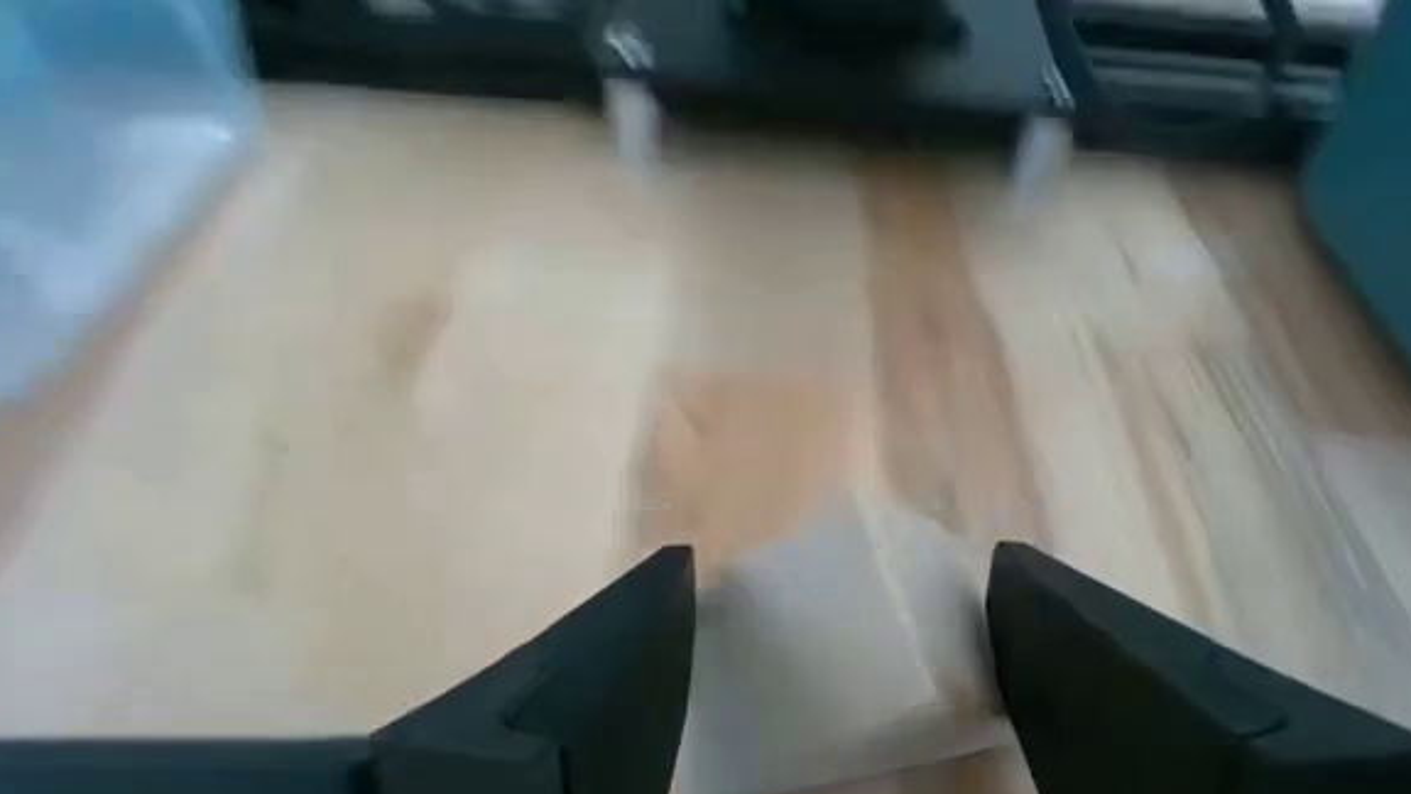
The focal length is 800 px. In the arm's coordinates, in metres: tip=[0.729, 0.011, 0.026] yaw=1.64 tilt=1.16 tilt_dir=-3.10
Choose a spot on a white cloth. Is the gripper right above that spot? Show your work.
White cloth: at (819, 643)
Spot straight below the gripper: (844, 588)
Gap right in the picture: about -0.002 m
Gap up in the picture: about -0.006 m
Picture right, in the arm's axes = (cos(yaw), sin(yaw)) = (cos(1.64), sin(1.64)) = (-0.069, 0.998)
Picture up, in the arm's axes = (-sin(yaw), cos(yaw)) = (-0.998, -0.069)
Move = gap right * picture right + gap up * picture up = -0.002 * (-0.069, 0.998) + (-0.006) * (-0.998, -0.069) = (0.006, -0.002) m
Target = tip + move = (0.729, 0.011) + (0.006, -0.002) = (0.735, 0.009) m
Length of the move = sqrt(0.006^2 + (-0.002)^2) = 0.006 m
Lined up (within 0.02 m)? 0.006 < 0.02, so yes
